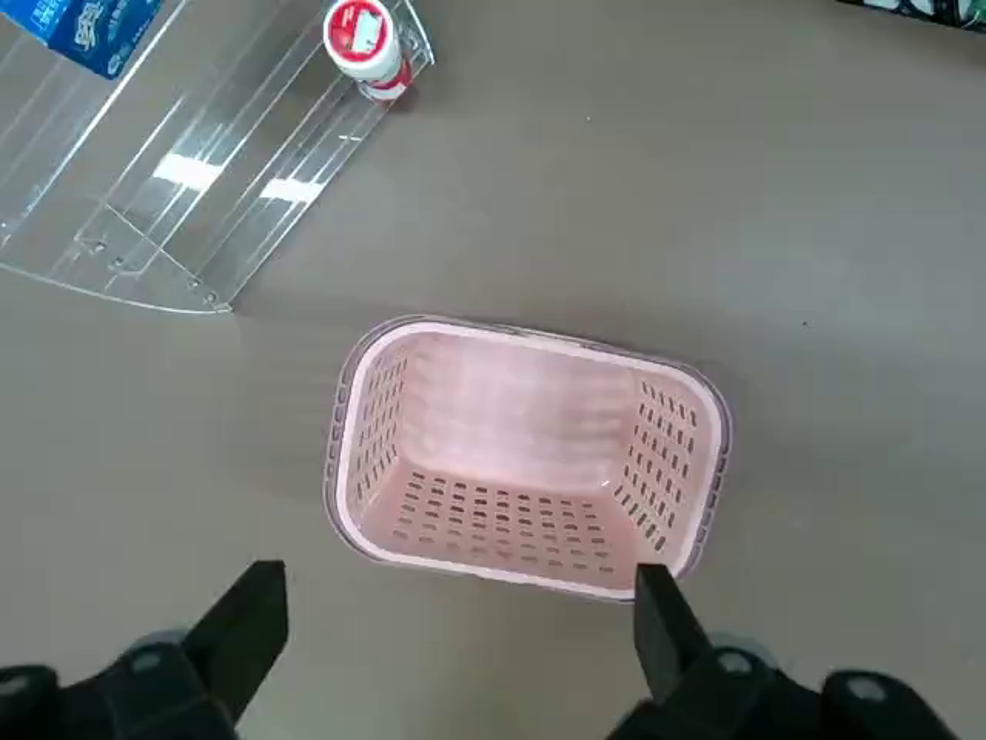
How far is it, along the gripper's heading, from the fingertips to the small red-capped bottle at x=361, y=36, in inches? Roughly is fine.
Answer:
13 in.
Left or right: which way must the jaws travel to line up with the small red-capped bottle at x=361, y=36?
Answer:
Left.
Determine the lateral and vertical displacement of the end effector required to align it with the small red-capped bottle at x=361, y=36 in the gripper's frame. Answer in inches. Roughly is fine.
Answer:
Left by 4 in; up by 11 in.
